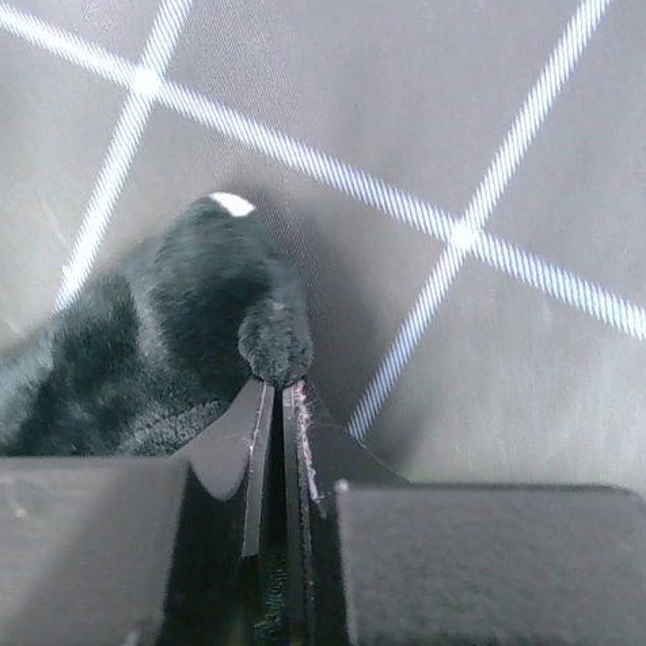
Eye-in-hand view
Tell me: which way should the gripper move sideways to line up with the pillowcase at (152, 363), left or right? Left
The spot occupied by the light grid at (504, 158) is where the pillowcase at (152, 363) needs to end up; what move in the camera's left/right, up/down and forward/back directions gets it there? A rough figure will do. 101 mm right / 57 mm up / 18 mm back
